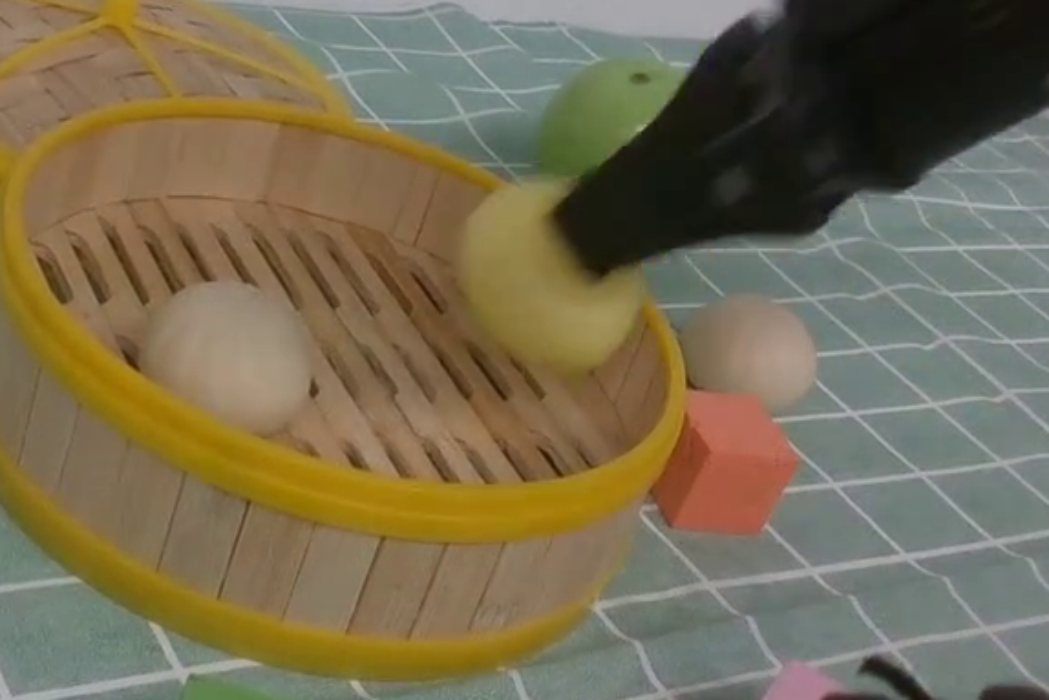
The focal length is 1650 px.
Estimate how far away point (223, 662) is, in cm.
44.4
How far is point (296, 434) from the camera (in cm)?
48.9
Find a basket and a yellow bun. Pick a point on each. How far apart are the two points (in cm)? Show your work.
Basket: pixel (392, 541), depth ≈ 42.6 cm
Yellow bun: pixel (554, 313), depth ≈ 50.8 cm
Difference across the image ≈ 8.4 cm
Depth difference = 50.8 - 42.6 = 8.2 cm
Total distance = sqrt(difference across the image^2 + depth difference^2) = sqrt(8.4^2 + 8.2^2) = 11.7 cm
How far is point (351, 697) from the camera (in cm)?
44.7
